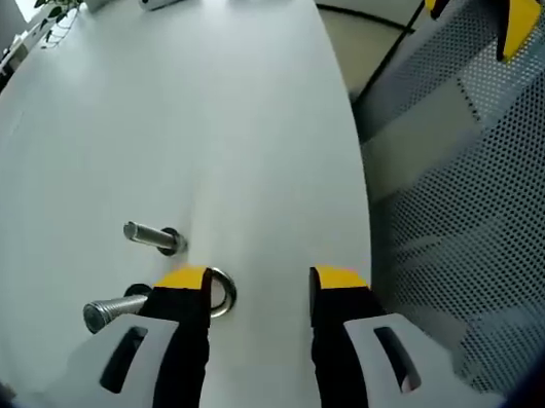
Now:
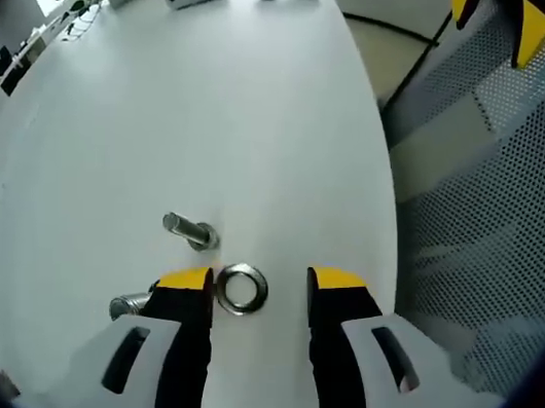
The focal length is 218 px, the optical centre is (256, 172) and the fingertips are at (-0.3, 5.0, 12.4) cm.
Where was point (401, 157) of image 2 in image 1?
[375, 151]
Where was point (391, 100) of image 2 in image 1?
[363, 92]
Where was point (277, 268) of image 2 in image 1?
[251, 271]
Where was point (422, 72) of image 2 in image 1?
[394, 62]
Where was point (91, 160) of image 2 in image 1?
[70, 169]
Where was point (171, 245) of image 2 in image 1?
[141, 250]
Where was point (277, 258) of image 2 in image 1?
[246, 261]
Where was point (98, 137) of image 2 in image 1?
[77, 144]
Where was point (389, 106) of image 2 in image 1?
[360, 99]
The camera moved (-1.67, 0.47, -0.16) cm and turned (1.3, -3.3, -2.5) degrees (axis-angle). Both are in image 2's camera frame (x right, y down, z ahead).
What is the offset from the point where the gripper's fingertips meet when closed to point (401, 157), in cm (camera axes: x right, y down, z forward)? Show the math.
Same point in image 1: (375, 151)
Lens distortion: too large to triangulate
Depth by eye ≈ 17.2 cm
Right of the camera ≈ 13.7 cm
Down from the camera ≈ -1.3 cm
Offset = (right, down, depth) - fingertips = (13.7, -1.3, 17.2) - (-0.3, 5.0, 12.4) = (14.0, -6.3, 4.8) cm
Would closing now pinch that exact spot? no
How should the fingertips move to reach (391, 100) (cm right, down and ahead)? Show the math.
Same point in image 1: (363, 92)
Lens distortion: too large to triangulate
Depth by eye ≈ 17.7 cm
Right of the camera ≈ 13.4 cm
Down from the camera ≈ -7.1 cm
Offset = (right, down, depth) - fingertips = (13.4, -7.1, 17.7) - (-0.3, 5.0, 12.4) = (13.7, -12.1, 5.3) cm
Would closing now pinch that exact spot? no
